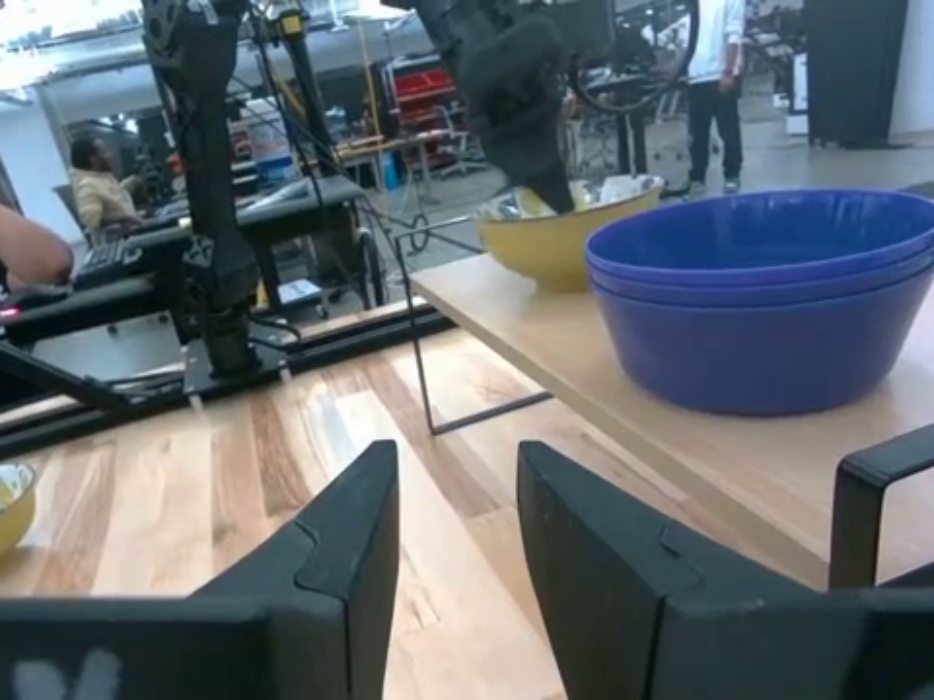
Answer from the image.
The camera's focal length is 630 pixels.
Looking down the gripper's axis, the fingertips are behind the top blue bowl at column 798, row 234 by 178 millimetres.
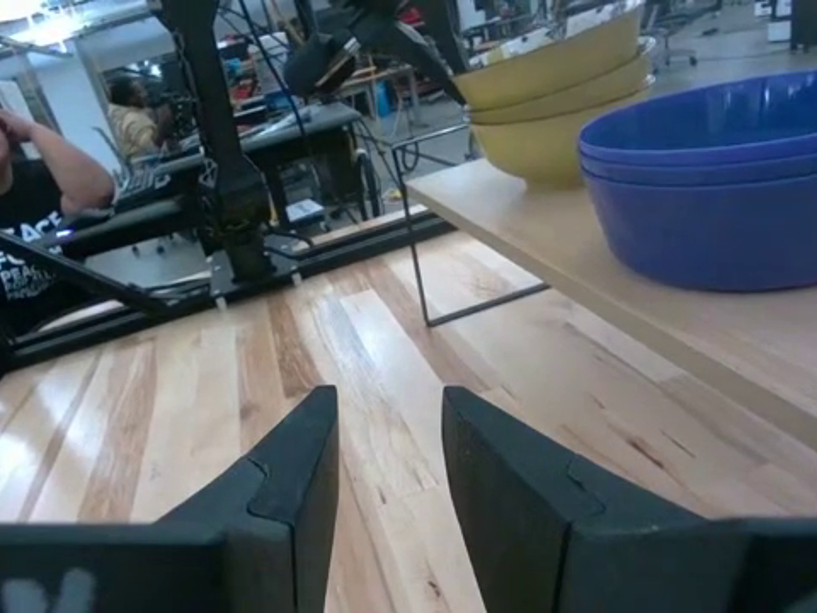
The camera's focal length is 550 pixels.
Looking down the gripper's axis, the fingertips are behind the top blue bowl at column 799, row 113 by 160 millimetres.
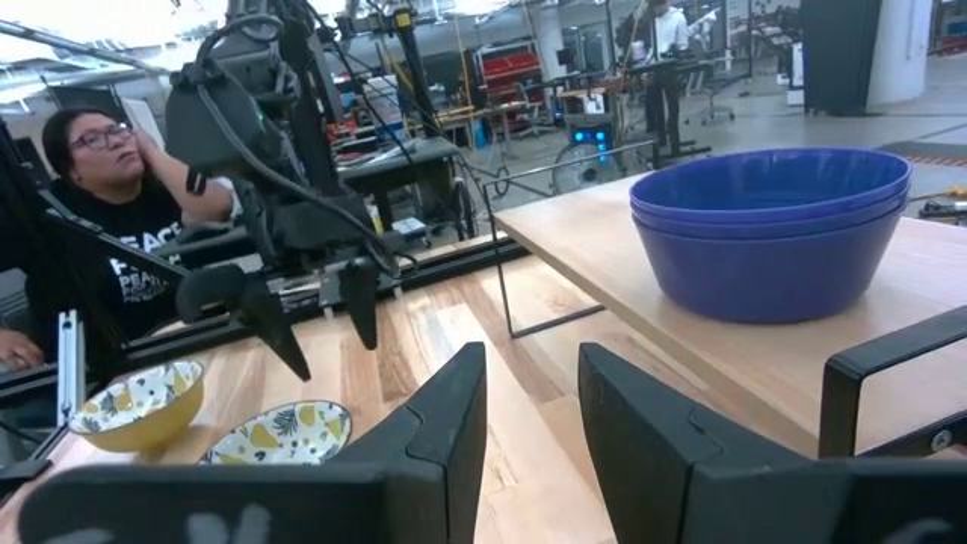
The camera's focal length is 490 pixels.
Looking down the gripper's axis, the fingertips are behind the top blue bowl at column 774, row 186 by 183 millimetres.
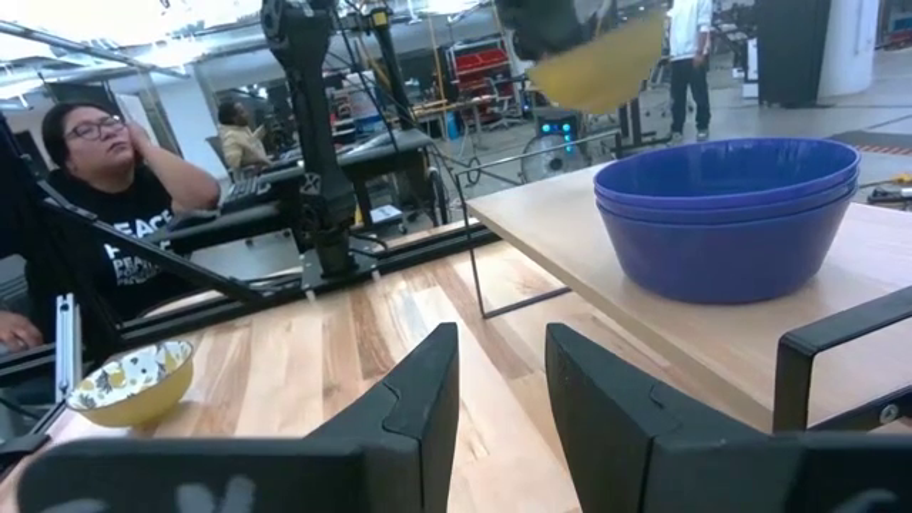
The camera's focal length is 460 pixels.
Looking down the gripper's axis, the fingertips are behind the top blue bowl at column 733, row 173 by 183 millimetres.
